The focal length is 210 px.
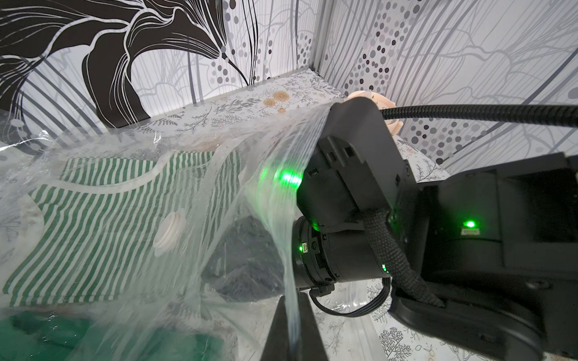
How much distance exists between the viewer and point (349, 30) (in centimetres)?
55.6

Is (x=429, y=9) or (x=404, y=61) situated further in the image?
(x=404, y=61)

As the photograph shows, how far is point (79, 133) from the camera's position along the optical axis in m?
0.371

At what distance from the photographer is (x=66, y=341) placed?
21.0 cm

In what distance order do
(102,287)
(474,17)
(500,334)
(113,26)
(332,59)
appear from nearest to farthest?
(500,334) < (102,287) < (113,26) < (474,17) < (332,59)

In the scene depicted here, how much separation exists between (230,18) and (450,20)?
1.416 ft

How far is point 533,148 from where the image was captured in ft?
1.278

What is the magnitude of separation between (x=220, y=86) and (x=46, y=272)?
418 millimetres

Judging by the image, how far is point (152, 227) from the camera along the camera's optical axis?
0.290 meters

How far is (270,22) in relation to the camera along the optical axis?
487 millimetres

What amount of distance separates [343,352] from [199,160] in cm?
34.0

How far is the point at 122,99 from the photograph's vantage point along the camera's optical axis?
39.1cm

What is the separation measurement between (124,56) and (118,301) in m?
0.358

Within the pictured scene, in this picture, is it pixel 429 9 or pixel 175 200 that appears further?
pixel 429 9

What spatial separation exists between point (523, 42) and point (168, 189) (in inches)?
24.80

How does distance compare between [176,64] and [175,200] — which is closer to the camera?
[175,200]

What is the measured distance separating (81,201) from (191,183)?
5.67 inches

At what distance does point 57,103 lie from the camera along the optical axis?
13.30 inches

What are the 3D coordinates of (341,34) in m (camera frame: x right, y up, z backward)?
(0.144, 0.376, -0.577)

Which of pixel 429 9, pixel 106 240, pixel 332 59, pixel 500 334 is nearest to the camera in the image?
pixel 500 334

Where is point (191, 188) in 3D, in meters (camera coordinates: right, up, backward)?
(-0.157, -0.012, -0.337)

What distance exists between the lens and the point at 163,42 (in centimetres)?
38.0

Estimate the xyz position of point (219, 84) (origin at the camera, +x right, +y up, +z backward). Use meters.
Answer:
(-0.164, 0.210, -0.491)
